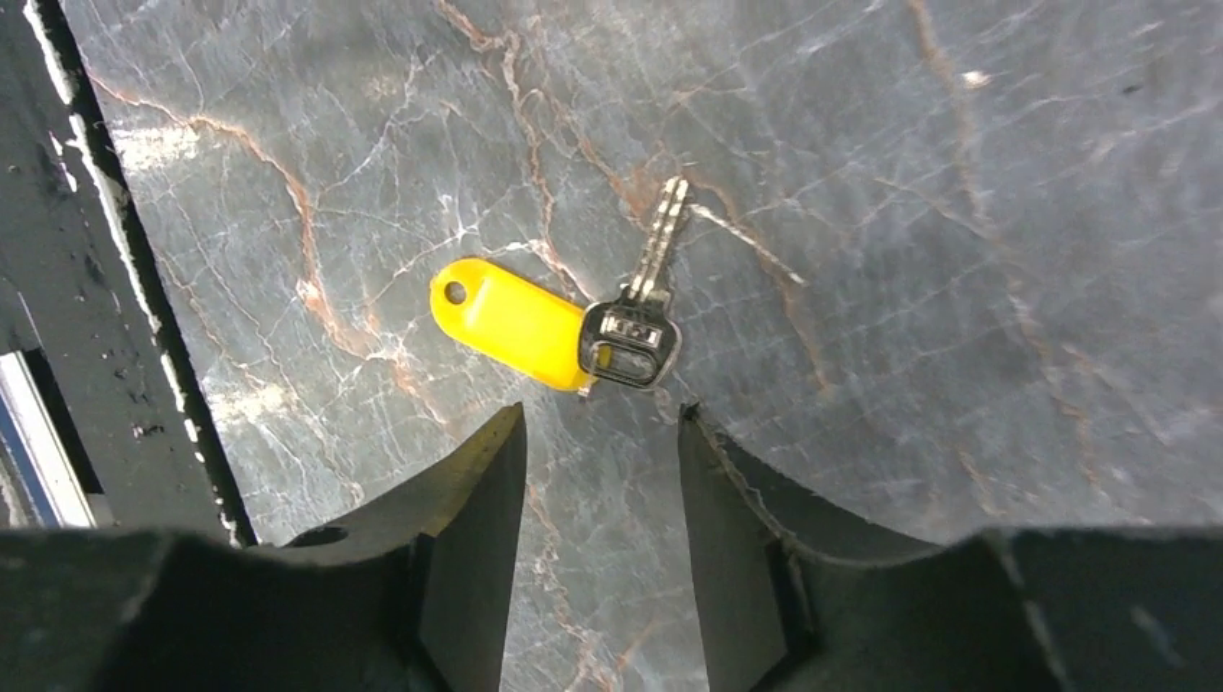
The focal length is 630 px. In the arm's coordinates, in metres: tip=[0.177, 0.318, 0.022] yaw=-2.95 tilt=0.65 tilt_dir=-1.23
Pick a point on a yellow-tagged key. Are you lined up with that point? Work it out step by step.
Yellow-tagged key: pixel (498, 313)
Going straight down, the gripper lands at: (609, 397)
Offset right in the picture ≈ -0.027 m
Offset up in the picture ≈ 0.023 m
Picture right, in the arm's axes = (cos(yaw), sin(yaw)) = (cos(-2.95), sin(-2.95)) = (-0.982, -0.190)
Picture up, in the arm's axes = (-sin(yaw), cos(yaw)) = (0.190, -0.982)
Move = offset right · picture right + offset up · picture up = -0.027 · (-0.982, -0.190) + 0.023 · (0.190, -0.982) = (0.031, -0.017) m
New position = tip + move = (0.177, 0.318) + (0.031, -0.017) = (0.208, 0.301) m
Distance to move = √(0.031² + (-0.017)²) = 0.035 m
Lined up (within 0.02 m)? 0.035 ≥ 0.02, so no
